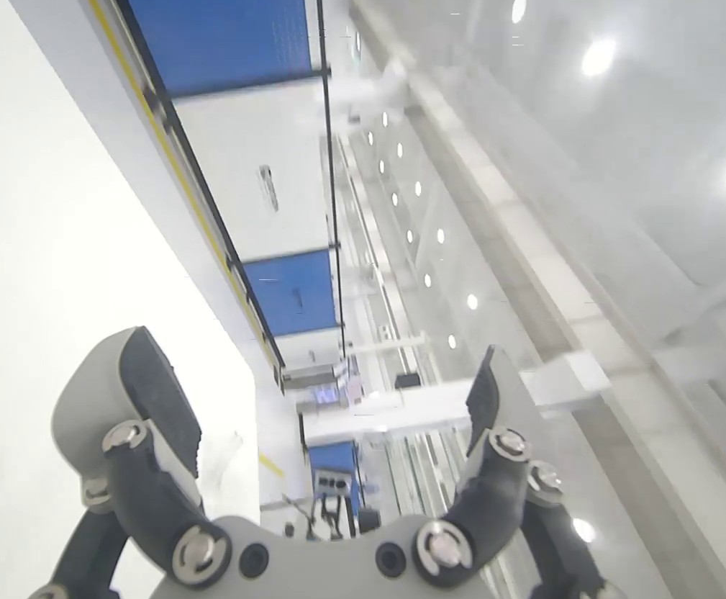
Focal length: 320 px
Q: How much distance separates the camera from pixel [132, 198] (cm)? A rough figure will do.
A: 38 cm
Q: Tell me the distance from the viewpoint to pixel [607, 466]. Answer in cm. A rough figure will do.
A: 320 cm
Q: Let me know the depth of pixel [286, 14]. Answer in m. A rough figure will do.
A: 1.19 m
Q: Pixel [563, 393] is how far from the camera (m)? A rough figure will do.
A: 3.08 m
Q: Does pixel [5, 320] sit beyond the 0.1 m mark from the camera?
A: yes
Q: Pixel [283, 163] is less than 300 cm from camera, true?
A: yes
